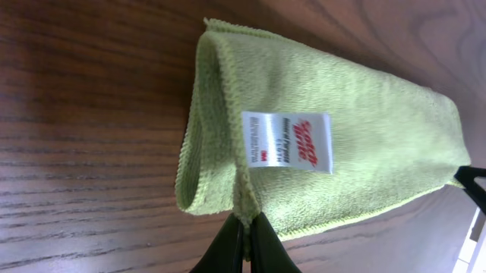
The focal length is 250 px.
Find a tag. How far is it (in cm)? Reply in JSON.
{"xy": [287, 136], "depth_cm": 12.6}
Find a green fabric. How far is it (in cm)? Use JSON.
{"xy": [263, 74], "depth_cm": 11.8}
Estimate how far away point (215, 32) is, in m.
0.114
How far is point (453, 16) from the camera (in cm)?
29.5
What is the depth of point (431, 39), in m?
0.277
